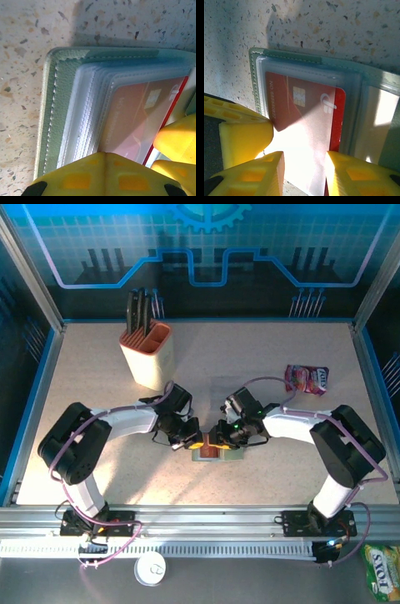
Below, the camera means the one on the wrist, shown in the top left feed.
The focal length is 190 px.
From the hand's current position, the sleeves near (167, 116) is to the right.
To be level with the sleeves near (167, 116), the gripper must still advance 3.1 centimeters.
